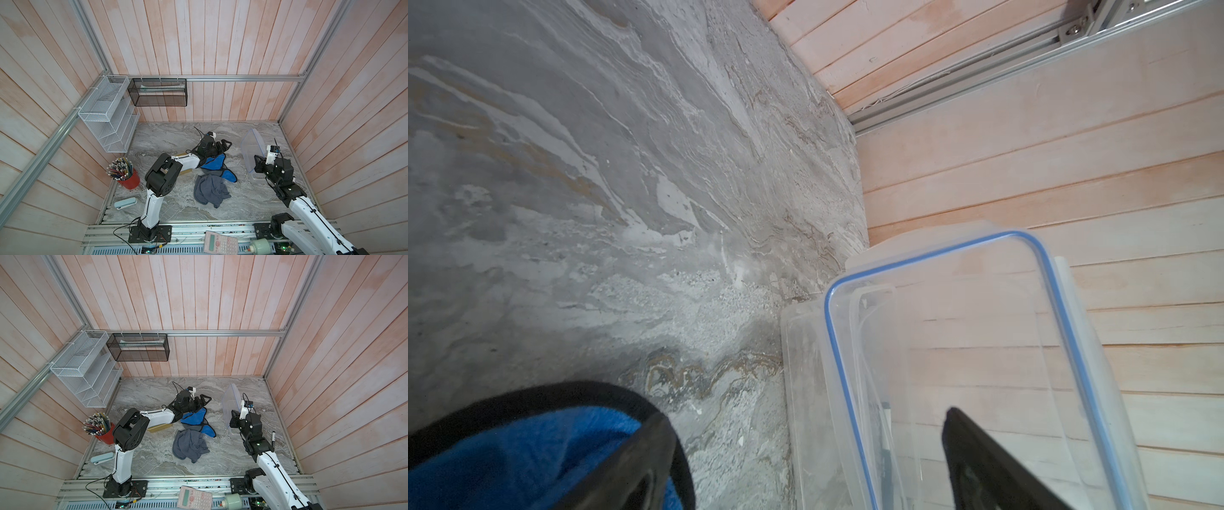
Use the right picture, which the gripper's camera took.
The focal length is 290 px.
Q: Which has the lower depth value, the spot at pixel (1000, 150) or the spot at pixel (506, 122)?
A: spot at pixel (506, 122)
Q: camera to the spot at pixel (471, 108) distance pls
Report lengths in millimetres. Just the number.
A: 108
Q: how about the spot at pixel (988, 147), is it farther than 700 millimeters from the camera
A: No
